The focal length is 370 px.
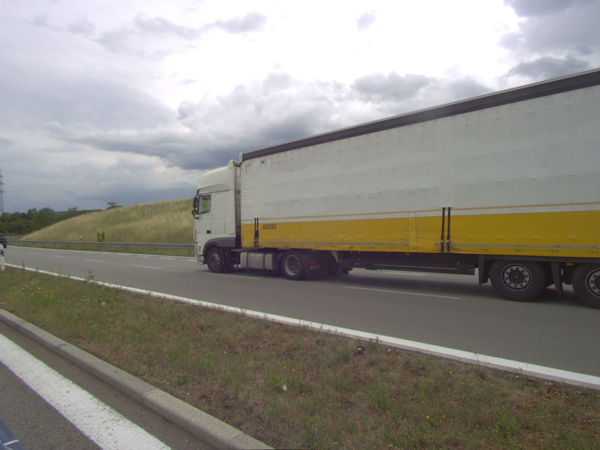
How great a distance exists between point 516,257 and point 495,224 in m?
0.88

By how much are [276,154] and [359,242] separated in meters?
3.84

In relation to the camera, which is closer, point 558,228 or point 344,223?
point 558,228

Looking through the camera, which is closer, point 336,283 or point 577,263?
point 577,263

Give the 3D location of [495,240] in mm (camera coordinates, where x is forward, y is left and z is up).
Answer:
(7643, -3843, -299)

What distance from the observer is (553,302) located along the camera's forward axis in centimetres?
723

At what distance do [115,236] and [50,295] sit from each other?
3564 centimetres

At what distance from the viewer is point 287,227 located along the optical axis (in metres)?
11.1

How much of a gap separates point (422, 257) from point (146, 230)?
35.7m

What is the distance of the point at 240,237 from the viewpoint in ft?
41.0

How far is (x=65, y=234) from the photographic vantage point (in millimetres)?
49236

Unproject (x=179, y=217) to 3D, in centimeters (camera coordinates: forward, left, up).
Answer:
(4402, 1444, 88)

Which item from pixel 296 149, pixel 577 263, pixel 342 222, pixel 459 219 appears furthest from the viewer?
pixel 296 149

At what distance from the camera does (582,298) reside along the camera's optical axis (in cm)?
686

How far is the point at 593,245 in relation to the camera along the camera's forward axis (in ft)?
22.1

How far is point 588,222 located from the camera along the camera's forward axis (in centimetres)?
675

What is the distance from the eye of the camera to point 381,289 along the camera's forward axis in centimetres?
925

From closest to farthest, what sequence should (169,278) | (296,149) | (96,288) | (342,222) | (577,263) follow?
(577,263)
(96,288)
(342,222)
(296,149)
(169,278)

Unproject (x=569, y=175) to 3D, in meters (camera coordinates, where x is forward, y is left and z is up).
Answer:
(6.91, -4.75, 0.86)

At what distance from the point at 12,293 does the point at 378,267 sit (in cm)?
916

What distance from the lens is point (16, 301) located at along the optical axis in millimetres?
7397

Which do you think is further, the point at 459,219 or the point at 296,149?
the point at 296,149

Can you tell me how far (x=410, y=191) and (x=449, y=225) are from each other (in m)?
1.14
